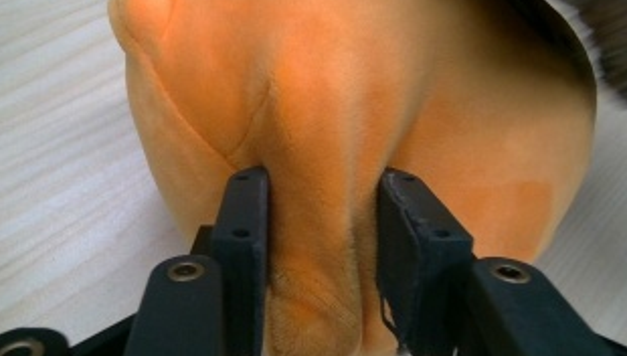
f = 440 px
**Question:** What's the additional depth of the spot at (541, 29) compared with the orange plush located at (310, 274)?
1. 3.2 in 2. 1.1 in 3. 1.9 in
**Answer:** 2

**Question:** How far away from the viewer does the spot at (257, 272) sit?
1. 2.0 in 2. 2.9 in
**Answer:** 2

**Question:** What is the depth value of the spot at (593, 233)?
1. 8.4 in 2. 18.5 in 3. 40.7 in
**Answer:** 1

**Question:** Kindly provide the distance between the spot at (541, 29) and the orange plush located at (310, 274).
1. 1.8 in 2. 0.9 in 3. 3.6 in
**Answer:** 3

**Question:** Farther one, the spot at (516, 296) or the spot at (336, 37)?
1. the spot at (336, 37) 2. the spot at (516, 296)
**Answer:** 1

